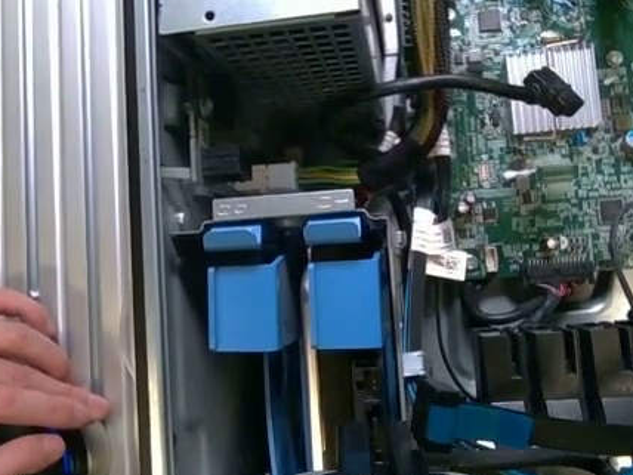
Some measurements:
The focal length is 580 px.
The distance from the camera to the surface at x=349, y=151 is 30.0 cm.
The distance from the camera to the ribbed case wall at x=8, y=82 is 38.6 cm.
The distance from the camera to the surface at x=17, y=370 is 30.7 cm.
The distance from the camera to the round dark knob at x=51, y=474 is 31.9 cm.
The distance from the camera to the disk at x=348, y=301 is 17.6 cm.
